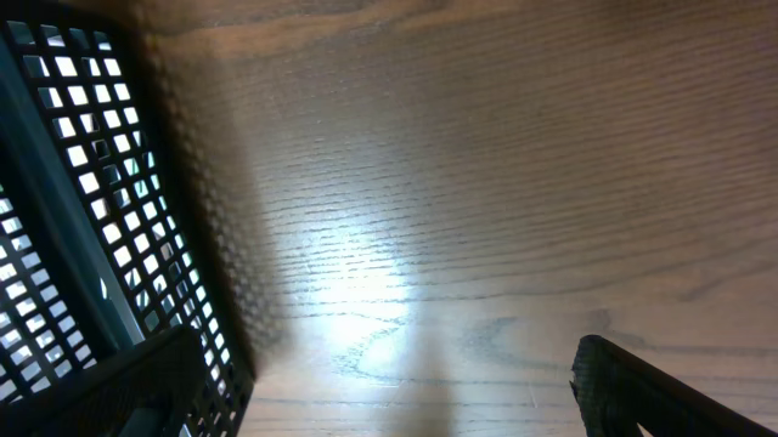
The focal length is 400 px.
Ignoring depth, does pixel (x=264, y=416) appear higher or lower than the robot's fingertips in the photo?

lower

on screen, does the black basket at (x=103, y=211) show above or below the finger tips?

above

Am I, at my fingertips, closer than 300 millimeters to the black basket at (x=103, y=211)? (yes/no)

yes

